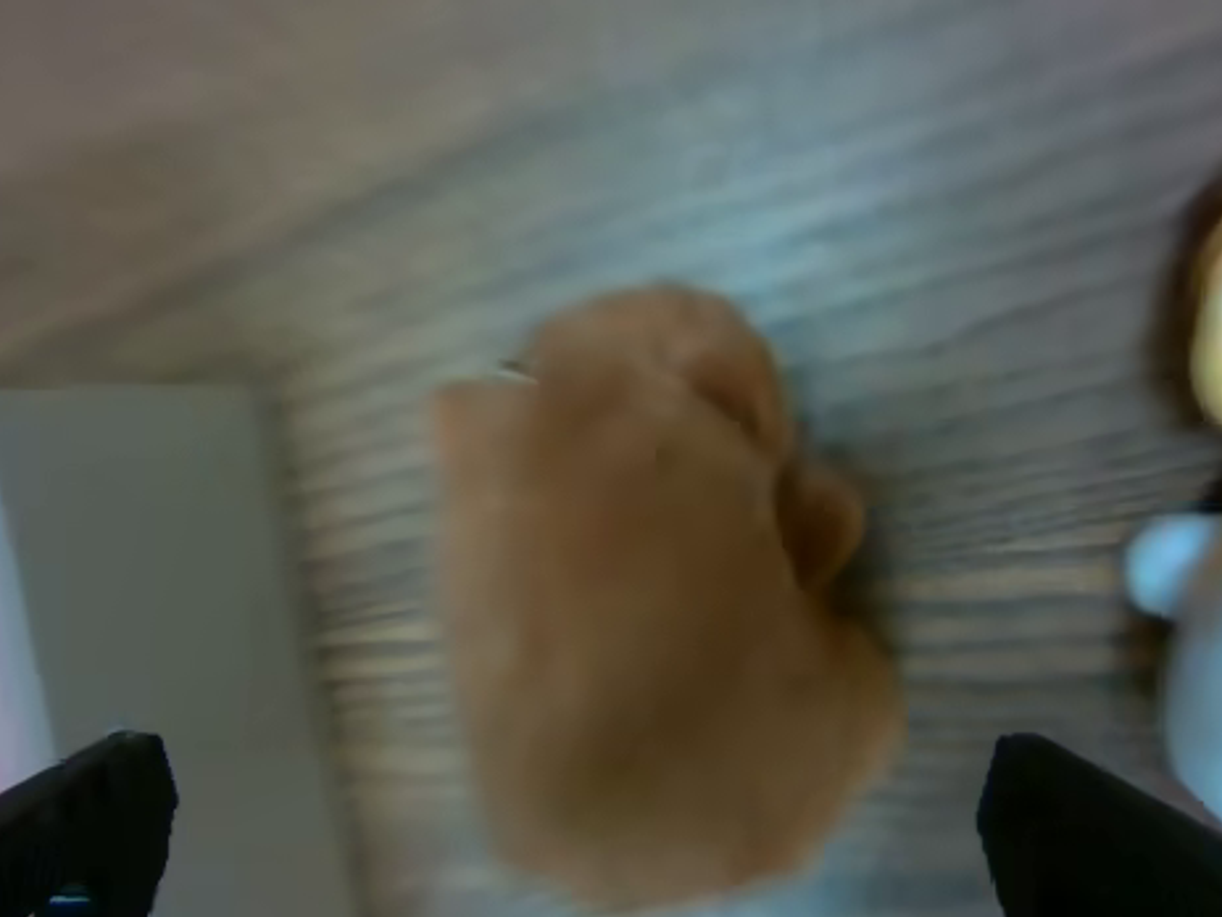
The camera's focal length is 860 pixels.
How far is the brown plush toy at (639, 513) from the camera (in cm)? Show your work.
Physical span ≈ 9.6 cm
Edges: (594, 299), (720, 894)
Span in pixels = √((720 - 594)² + (894 - 299)²) = 608 px
Depth = focal length × physical span / span in pixels = 860 × 9.6 / 608 = 13.6 cm
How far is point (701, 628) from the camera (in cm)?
12.6
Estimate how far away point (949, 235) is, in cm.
17.9
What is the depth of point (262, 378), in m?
0.22
